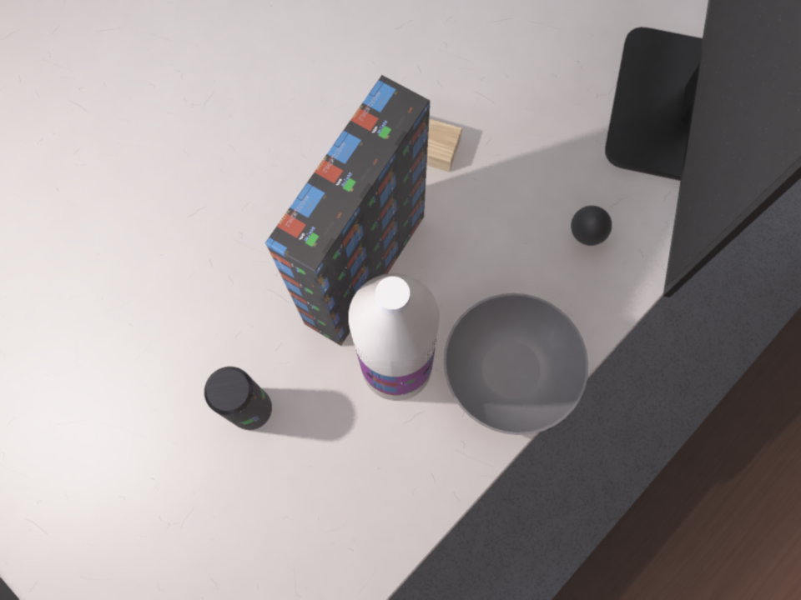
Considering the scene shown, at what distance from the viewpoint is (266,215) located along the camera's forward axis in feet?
3.469

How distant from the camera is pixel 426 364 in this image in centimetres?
85.4

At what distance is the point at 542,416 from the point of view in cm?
95.5

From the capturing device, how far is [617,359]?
1.772m

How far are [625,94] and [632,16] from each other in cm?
13.4

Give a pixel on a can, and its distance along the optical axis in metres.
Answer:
[238,398], 0.854 metres

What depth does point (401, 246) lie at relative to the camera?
102.1 centimetres

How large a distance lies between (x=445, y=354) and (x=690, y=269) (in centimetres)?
29.2

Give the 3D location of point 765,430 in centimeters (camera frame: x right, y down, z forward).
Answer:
(57.4, 20.5, 126.2)

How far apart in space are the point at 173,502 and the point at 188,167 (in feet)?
1.433

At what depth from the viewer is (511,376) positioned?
0.990 metres

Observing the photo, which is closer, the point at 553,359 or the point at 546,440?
the point at 553,359

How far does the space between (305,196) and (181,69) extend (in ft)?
1.608

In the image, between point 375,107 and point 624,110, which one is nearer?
point 375,107

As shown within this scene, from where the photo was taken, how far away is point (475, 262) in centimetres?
103.6

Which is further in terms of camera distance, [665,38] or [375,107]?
[665,38]

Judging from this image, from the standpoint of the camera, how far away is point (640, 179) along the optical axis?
3.504ft

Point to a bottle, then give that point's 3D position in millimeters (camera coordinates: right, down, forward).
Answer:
(395,334), at (-5, 32, 737)

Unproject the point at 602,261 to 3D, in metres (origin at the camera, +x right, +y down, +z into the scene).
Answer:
(0.260, -0.050, 1.036)
